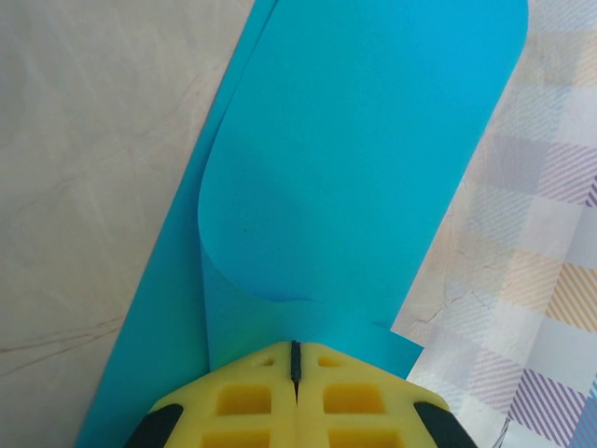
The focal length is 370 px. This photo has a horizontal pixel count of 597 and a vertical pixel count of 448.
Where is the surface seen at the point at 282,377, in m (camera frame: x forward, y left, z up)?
(0.071, 0.002, -0.030)

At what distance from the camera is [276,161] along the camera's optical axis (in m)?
0.072

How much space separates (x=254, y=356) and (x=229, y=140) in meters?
0.047

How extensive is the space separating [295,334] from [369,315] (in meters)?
0.033

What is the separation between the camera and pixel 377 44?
0.084 m

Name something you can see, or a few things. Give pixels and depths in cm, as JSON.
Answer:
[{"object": "table", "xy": [93, 140], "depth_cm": 4.9}]

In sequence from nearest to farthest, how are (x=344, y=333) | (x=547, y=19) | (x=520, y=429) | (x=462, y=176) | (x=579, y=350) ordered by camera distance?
(x=344, y=333), (x=462, y=176), (x=547, y=19), (x=579, y=350), (x=520, y=429)

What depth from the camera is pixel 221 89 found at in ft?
0.198

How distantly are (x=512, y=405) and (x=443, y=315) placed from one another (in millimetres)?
528

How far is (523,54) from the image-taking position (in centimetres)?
15.7

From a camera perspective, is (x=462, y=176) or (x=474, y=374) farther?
(x=474, y=374)

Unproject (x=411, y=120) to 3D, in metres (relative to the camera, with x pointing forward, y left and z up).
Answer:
(0.103, -0.033, 0.029)

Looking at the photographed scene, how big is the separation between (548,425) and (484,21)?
63.8cm

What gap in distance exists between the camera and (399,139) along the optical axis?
10.1cm

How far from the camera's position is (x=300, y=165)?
7.7cm

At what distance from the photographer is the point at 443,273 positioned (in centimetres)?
16.2

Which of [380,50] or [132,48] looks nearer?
[132,48]

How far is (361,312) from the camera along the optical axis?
111 millimetres
